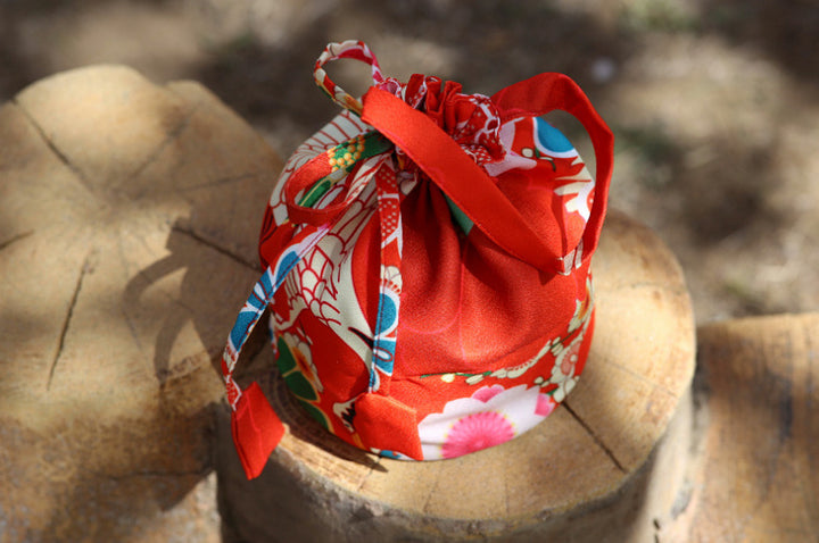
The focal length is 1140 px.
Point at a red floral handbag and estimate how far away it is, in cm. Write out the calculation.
Position in the image: (427, 266)
Opposite edges: (256, 474), (546, 75)
Size in the image = sqrt((546 - 256)^2 + (474 - 75)^2) = 493 px
Real size ≈ 23.0 cm
Distance = focal length * real size / size in the image = 1140 * 23.0 / 493 = 53.2 cm
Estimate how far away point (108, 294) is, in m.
0.651
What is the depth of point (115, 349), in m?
0.632
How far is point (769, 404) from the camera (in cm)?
69.0
